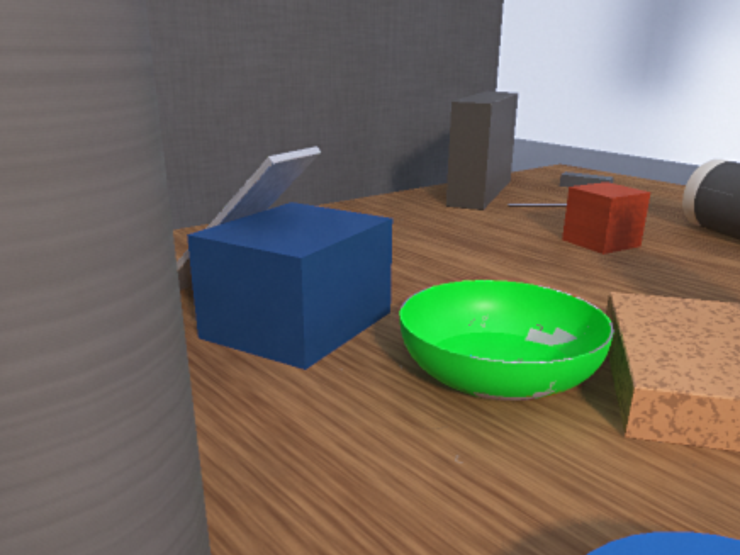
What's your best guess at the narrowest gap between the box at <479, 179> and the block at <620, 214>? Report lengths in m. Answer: 0.12
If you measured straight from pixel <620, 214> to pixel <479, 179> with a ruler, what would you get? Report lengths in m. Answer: 0.17
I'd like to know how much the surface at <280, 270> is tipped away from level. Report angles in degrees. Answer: 90
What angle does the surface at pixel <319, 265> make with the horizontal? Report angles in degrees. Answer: 90
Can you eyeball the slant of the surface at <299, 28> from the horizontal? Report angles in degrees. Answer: 90
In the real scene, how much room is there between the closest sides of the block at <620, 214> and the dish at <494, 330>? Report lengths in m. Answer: 0.19
